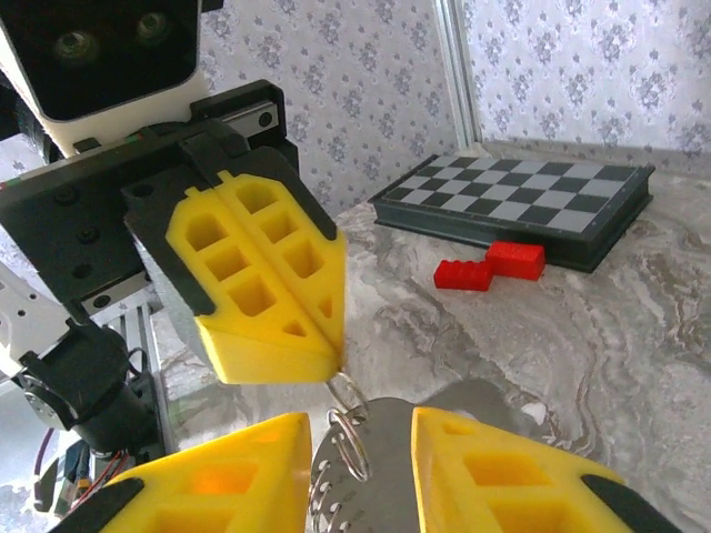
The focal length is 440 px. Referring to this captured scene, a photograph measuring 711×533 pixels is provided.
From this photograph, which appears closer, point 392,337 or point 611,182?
point 392,337

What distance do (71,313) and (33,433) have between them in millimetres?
531

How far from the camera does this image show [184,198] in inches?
4.97

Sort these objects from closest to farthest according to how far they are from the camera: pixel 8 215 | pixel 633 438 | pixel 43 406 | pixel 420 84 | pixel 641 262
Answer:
pixel 8 215
pixel 633 438
pixel 43 406
pixel 641 262
pixel 420 84

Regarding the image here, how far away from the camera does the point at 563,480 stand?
0.205 ft

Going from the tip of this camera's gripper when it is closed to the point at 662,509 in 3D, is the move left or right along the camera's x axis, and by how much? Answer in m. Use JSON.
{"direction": "right", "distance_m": 0.197}

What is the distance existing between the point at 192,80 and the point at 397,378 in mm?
356

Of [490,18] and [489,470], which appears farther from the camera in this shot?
[490,18]

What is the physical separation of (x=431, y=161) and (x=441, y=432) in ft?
2.420

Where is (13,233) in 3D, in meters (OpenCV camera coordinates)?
(-0.093, -0.009, 0.117)

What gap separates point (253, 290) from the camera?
122mm

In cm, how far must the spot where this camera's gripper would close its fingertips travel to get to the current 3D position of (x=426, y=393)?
33.6

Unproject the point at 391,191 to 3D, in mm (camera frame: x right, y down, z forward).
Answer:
(57, -124, 716)

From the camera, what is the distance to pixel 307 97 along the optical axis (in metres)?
0.759

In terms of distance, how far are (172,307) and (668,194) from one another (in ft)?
2.058

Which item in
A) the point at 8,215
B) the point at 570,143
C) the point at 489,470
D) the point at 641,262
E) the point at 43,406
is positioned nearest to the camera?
the point at 489,470

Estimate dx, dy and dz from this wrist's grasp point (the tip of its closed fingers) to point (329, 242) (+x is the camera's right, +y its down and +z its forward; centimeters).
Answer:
(-0.9, -4.3, 3.9)

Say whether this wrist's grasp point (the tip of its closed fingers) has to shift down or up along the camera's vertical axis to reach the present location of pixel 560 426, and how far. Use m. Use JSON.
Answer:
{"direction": "down", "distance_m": 0.092}

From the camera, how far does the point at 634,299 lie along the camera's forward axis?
16.82 inches

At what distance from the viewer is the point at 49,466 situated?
0.483 meters

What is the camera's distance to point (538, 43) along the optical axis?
0.706m

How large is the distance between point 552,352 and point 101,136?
1.302ft

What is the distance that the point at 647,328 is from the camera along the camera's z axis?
0.396 meters

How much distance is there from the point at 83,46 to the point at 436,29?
863mm

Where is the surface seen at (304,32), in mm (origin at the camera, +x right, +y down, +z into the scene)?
(-87, -392, 720)

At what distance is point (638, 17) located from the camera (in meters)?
0.565

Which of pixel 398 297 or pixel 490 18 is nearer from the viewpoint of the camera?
pixel 398 297
